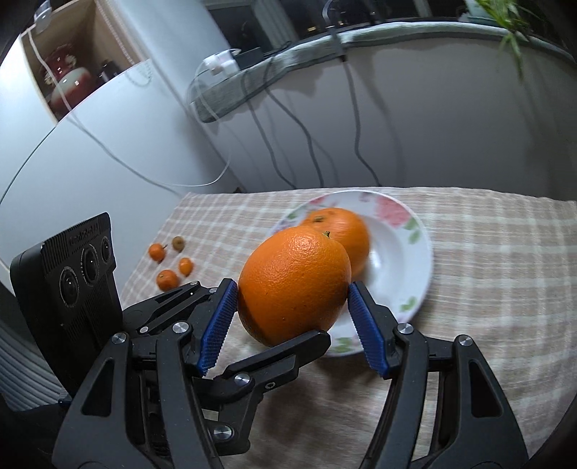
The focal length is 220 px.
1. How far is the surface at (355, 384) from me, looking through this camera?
14 cm
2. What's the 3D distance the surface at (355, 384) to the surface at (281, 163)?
52 cm
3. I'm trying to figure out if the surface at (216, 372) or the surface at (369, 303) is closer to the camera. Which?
the surface at (369, 303)
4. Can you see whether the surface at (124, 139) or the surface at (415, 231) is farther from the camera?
the surface at (124, 139)
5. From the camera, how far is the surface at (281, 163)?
56 cm
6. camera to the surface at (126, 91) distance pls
35 cm
